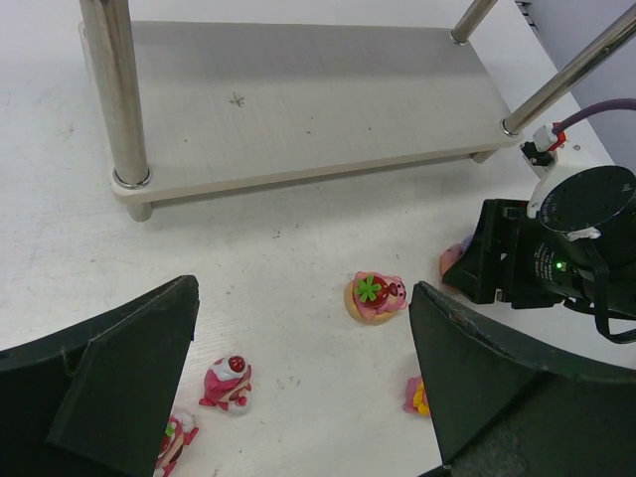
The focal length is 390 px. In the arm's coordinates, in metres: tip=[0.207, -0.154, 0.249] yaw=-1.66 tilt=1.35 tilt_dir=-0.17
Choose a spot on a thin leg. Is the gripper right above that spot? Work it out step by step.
Thin leg: pixel (106, 17)
Spot straight below the gripper: (238, 358)
Error right in the picture ≈ -0.100 m
Error up in the picture ≈ 0.130 m
Picture right, in the arm's axes = (cos(yaw), sin(yaw)) = (cos(-1.66), sin(-1.66)) = (-0.089, -0.996)
Picture up, in the arm's axes = (-sin(yaw), cos(yaw)) = (0.996, -0.089)
Move = error right × picture right + error up × picture up = -0.100 × (-0.089, -0.996) + 0.130 × (0.996, -0.089) = (0.138, 0.088) m
Target = tip + move = (0.207, -0.154) + (0.138, 0.088) = (0.345, -0.066) m
Length of the move = √(0.138² + 0.088²) = 0.164 m
Lined up (within 0.02 m)? 0.164 ≥ 0.02, so no
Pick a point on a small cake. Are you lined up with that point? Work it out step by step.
Small cake: pixel (374, 295)
Spot straight below the gripper: (238, 358)
Error right in the picture ≈ 0.121 m
Error up in the picture ≈ 0.066 m
Picture right, in the arm's axes = (cos(yaw), sin(yaw)) = (cos(-1.66), sin(-1.66)) = (-0.089, -0.996)
Picture up, in the arm's axes = (-sin(yaw), cos(yaw)) = (0.996, -0.089)
Move = error right × picture right + error up × picture up = 0.121 × (-0.089, -0.996) + 0.066 × (0.996, -0.089) = (0.055, -0.126) m
Target = tip + move = (0.207, -0.154) + (0.055, -0.126) = (0.262, -0.280) m
Length of the move = √(0.055² + (-0.126)²) = 0.137 m
Lined up (within 0.02 m)? 0.137 ≥ 0.02, so no
